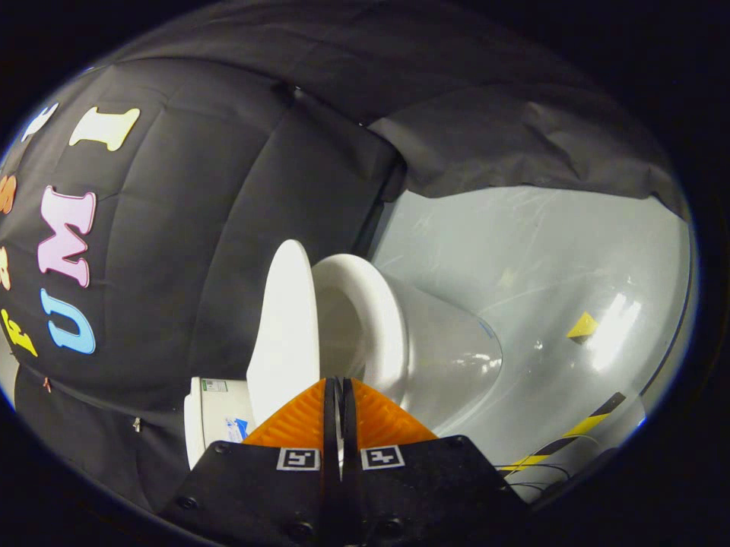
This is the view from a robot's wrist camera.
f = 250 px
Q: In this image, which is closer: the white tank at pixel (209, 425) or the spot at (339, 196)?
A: The white tank at pixel (209, 425)
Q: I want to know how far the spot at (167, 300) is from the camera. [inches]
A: 26.3 inches
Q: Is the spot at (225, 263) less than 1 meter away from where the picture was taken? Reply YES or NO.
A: YES
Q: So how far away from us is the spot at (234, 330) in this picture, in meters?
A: 0.888 meters
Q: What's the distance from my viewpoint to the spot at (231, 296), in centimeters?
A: 82.8 centimeters
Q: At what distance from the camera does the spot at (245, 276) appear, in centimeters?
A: 83.1 centimeters
